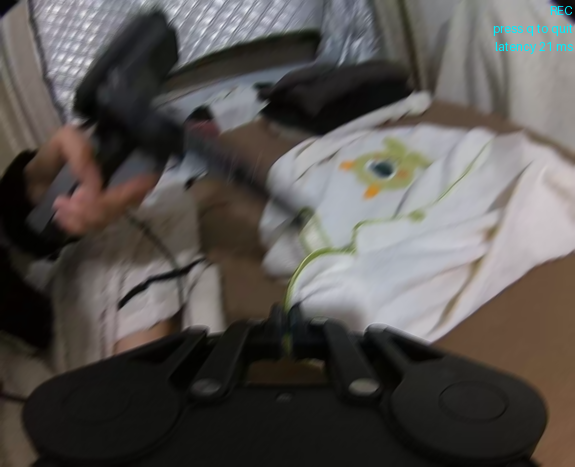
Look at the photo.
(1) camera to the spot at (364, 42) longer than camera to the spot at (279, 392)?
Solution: Yes.
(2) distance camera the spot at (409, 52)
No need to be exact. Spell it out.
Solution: One hundred four centimetres.
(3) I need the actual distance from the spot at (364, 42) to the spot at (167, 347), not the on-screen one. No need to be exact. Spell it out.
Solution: One hundred fifty-seven centimetres.
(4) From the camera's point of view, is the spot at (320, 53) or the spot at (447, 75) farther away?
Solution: The spot at (320, 53).
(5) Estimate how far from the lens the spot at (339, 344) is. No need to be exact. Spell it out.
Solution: Eight centimetres.
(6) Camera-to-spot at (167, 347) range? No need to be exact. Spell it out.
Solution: Eight centimetres.
